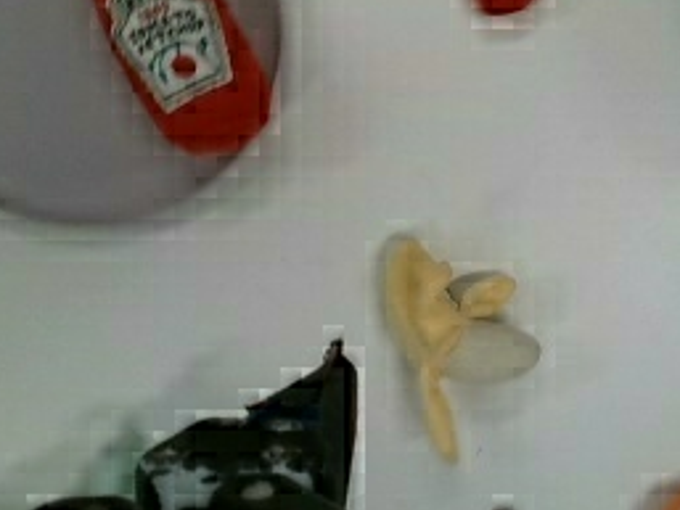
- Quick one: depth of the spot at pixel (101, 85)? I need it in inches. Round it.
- 19 in
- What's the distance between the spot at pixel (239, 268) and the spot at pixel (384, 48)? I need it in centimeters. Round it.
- 16 cm
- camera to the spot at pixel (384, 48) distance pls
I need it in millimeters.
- 506 mm
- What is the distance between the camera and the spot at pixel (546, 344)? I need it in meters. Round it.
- 0.51 m
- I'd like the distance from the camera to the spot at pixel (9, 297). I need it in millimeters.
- 513 mm
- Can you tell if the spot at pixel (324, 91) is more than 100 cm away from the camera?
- nope
